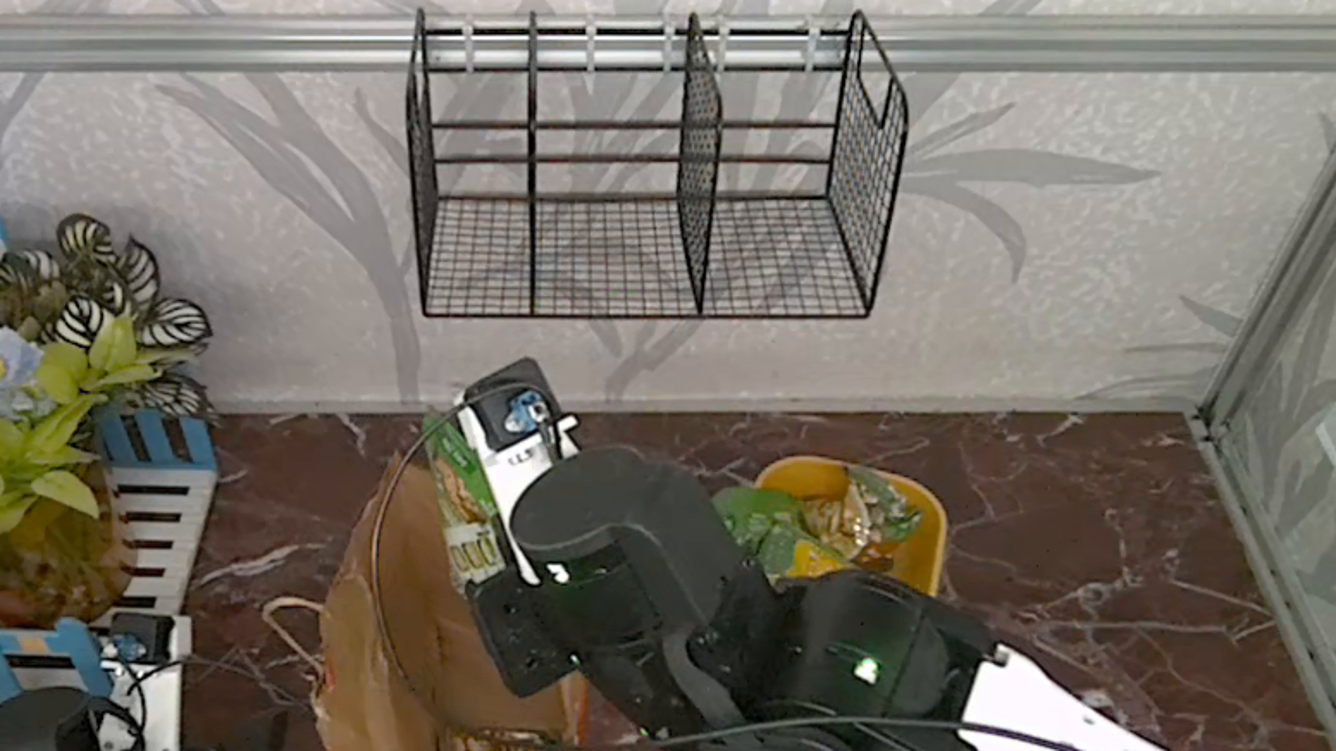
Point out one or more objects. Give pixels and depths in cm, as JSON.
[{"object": "glass vase with plants", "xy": [74, 319], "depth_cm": 89.9}, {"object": "black wire basket", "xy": [556, 169], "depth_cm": 108.3}]
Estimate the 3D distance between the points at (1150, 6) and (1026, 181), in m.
0.164
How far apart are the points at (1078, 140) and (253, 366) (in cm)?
77.2
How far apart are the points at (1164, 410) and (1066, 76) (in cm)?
39.1
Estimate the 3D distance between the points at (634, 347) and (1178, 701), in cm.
56.9
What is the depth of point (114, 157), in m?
1.062
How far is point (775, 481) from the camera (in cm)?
109.9
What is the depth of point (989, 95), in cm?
102.7
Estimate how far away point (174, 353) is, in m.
0.926
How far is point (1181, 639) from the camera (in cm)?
107.4
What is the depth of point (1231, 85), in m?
1.024
